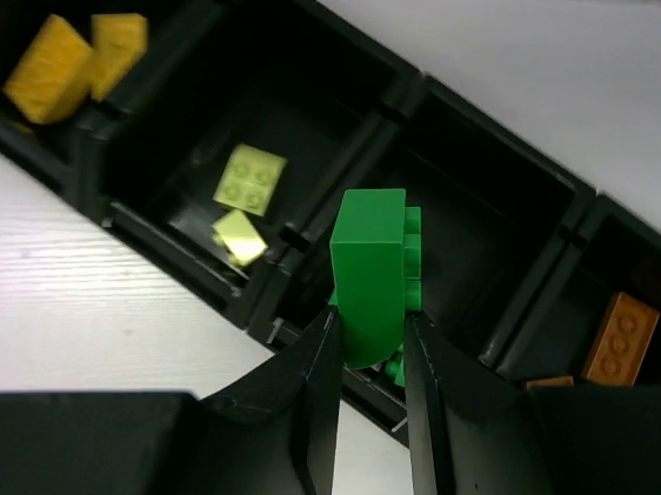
the dark green lego at (375,266) span - 52 millimeters
range to the orange-brown lego at (620,336) - 310 millimeters
